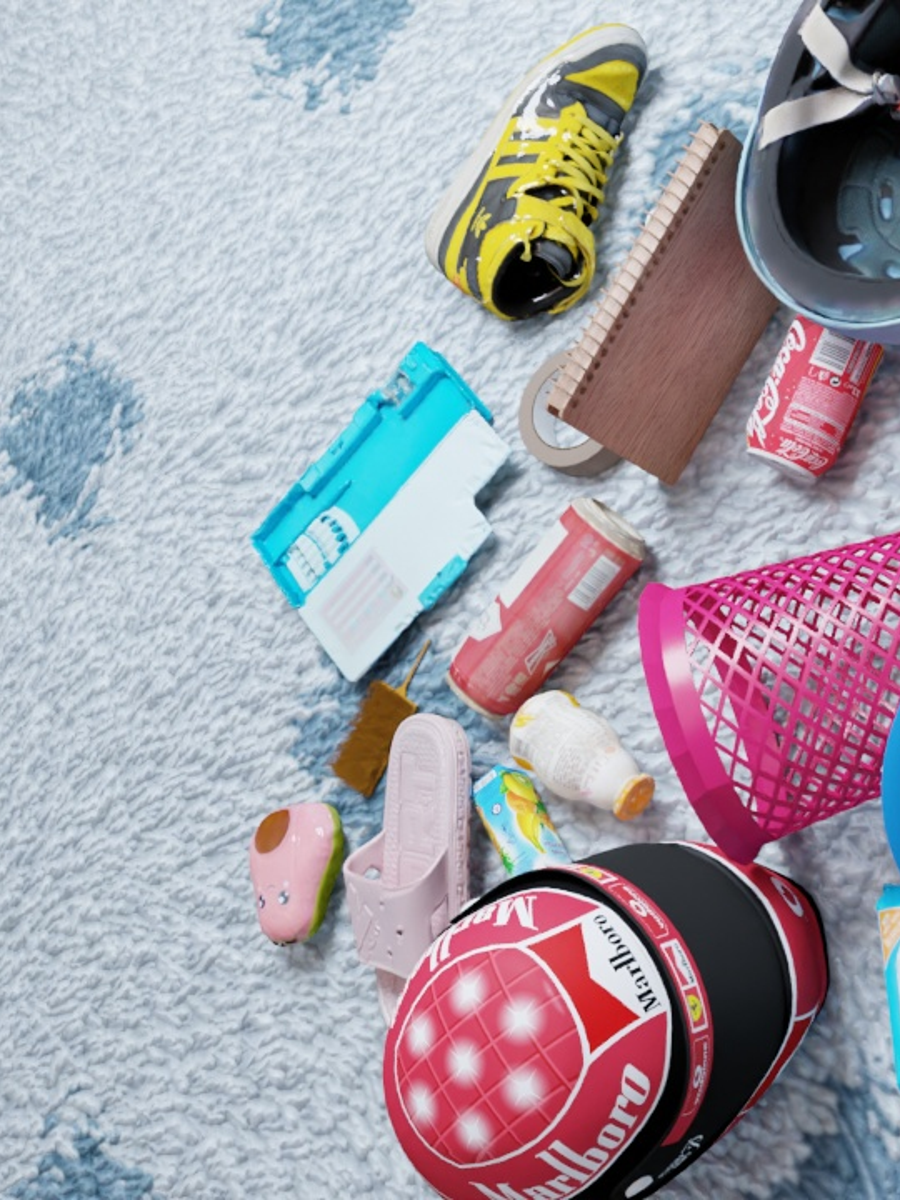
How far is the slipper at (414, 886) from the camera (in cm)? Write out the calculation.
Edge pixels: (401, 722), (393, 1016)
Physical size parallel to the image plane: about 21.2 cm
Size in the image = sqrt((401 - 393)^2 + (1016 - 722)^2) = 294 px
Focal length: about 1530 px
Distance from the camera = focal length * physical size / size in the image = 1530 * 21.2 / 294 = 110.3 cm
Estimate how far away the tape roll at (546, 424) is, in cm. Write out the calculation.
Edge pixels: (543, 362), (598, 474)
Physical size parallel to the image plane: about 9.4 cm
Size in the image = sqrt((598 - 543)^2 + (474 - 362)^2) = 125 px
Distance from the camera = focal length * physical size / size in the image = 1530 * 9.4 / 125 = 115.1 cm
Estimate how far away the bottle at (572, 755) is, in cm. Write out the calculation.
Edge pixels: (522, 703), (637, 817)
Physical size parallel to the image plane: about 11.2 cm
Size in the image = sqrt((637 - 522)^2 + (817 - 703)^2) = 162 px
Distance from the camera = focal length * physical size / size in the image = 1530 * 11.2 / 162 = 105.8 cm
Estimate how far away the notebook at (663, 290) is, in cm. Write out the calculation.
Edge pixels: (739, 140), (570, 427)
Physical size parallel to the image plane: about 22.5 cm
Size in the image = sqrt((739 - 570)^2 + (427 - 140)^2) = 333 px
Distance from the camera = focal length * physical size / size in the image = 1530 * 22.5 / 333 = 103.4 cm
